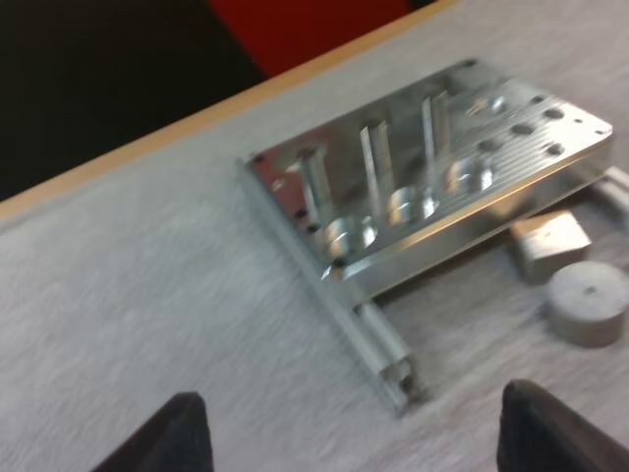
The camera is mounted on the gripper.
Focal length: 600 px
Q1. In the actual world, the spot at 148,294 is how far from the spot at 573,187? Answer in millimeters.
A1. 358 mm

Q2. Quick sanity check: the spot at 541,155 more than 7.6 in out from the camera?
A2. yep

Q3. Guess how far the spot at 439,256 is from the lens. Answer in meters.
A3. 0.438 m

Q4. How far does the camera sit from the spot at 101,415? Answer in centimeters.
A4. 43.4 cm

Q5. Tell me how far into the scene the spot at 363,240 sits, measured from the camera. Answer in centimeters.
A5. 42.9 cm

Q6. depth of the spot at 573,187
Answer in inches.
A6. 18.2 in

